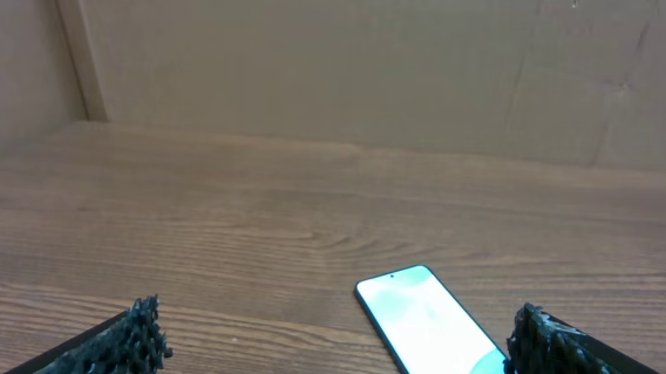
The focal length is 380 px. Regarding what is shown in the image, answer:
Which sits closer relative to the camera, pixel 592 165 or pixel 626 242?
pixel 626 242

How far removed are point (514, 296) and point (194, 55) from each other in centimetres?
54.9

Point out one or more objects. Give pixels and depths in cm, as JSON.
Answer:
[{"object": "cardboard wall", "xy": [352, 62], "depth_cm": 56.8}]

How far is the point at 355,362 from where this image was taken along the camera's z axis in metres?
0.273

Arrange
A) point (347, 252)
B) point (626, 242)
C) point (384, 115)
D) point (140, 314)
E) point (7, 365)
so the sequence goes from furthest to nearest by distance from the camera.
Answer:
point (384, 115)
point (626, 242)
point (347, 252)
point (7, 365)
point (140, 314)

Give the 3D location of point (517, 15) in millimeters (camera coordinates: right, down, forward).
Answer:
(249, -231, 508)

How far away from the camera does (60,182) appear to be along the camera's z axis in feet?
1.624

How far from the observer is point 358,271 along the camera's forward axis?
35.8 cm

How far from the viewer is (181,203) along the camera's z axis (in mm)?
456

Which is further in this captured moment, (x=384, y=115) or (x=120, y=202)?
(x=384, y=115)

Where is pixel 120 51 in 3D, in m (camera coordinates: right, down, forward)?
(-0.337, -0.215, 0.609)

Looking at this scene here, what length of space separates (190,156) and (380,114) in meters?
0.296

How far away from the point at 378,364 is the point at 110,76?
62.1 centimetres

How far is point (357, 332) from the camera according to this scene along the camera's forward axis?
0.973 feet

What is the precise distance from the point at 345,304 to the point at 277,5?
431 mm

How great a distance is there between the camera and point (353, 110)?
0.603m

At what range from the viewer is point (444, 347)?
279mm

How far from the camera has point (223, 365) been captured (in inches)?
10.61
